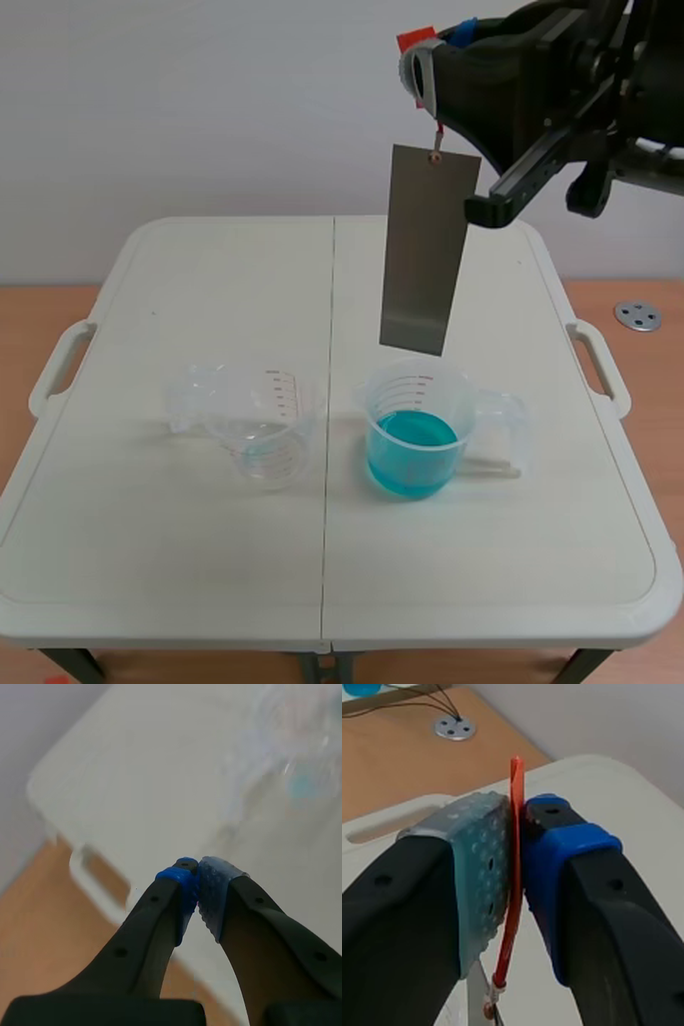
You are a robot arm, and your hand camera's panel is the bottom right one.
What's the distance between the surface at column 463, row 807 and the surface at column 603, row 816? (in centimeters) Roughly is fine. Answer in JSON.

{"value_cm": 50}

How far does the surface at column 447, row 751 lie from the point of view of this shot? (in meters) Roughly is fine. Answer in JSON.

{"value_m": 1.00}

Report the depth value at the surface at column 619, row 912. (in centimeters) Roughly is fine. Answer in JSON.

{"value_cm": 8}

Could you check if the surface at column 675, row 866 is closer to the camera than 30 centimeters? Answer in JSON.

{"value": false}

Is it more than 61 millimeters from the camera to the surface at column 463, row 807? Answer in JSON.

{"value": true}

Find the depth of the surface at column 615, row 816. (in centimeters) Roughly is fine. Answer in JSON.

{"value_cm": 61}

